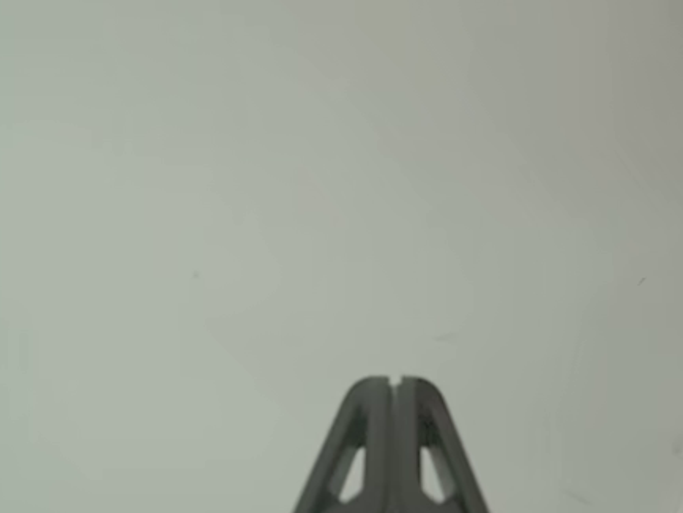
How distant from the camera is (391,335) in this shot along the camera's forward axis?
28.73 inches

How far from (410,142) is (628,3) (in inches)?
7.78

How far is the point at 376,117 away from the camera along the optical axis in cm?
63.9

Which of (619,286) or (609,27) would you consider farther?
(619,286)

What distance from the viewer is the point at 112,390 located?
0.763m

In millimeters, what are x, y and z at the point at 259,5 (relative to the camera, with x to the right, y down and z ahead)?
(-61, -185, 605)

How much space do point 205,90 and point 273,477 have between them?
0.404 metres

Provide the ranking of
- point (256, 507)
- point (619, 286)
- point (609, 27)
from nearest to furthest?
point (609, 27) → point (619, 286) → point (256, 507)

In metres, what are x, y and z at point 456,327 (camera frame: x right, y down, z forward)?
(0.108, 0.067, 0.724)

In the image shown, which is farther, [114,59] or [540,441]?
[540,441]

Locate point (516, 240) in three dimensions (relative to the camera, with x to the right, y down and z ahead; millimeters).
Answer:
(155, -15, 686)

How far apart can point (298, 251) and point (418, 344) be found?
148 mm

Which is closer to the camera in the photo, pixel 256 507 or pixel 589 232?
pixel 589 232

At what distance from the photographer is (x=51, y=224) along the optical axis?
2.254 ft

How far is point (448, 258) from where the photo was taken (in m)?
0.693

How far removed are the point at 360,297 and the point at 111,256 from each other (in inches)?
8.75

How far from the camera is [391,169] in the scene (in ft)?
2.159

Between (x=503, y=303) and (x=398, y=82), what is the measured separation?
0.226 meters

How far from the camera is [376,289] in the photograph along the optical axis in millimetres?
708

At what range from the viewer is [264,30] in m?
0.613

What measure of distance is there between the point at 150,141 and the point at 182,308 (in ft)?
0.512

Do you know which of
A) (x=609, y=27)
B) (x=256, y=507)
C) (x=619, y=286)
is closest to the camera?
(x=609, y=27)

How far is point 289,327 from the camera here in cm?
72.6
